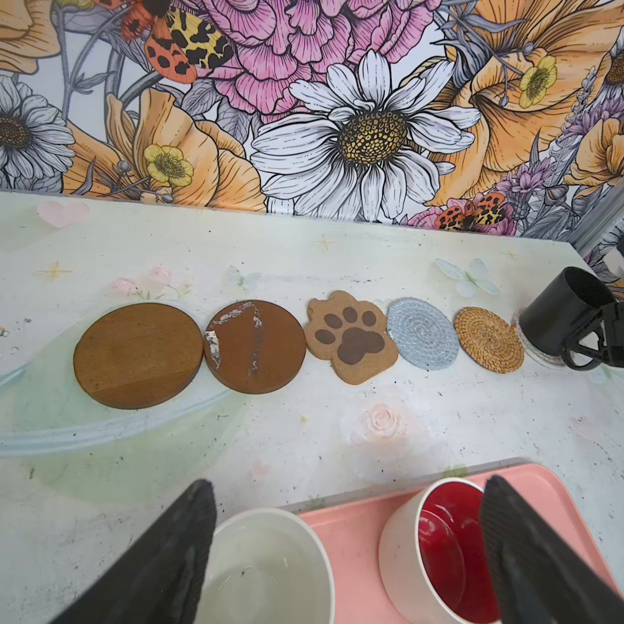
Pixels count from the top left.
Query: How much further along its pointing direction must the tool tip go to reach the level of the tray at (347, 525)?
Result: 0.131 m.
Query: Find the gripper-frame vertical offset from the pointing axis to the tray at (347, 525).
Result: 0.214 m down.
